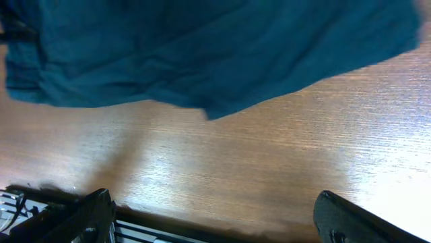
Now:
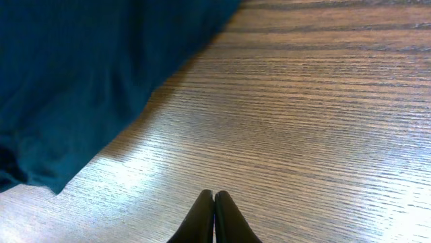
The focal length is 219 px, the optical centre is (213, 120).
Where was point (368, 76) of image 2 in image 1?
out of view
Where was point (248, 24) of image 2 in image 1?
out of view
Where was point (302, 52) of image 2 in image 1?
out of view
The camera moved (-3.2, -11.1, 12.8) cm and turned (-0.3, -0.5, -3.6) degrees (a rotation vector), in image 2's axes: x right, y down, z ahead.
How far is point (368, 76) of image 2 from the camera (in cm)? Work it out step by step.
Match in image 1: out of view, so can't triangulate
Depth by eye: about 10.6 cm
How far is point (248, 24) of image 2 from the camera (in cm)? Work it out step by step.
Match in image 1: out of view, so can't triangulate
Depth by eye: about 12.3 cm
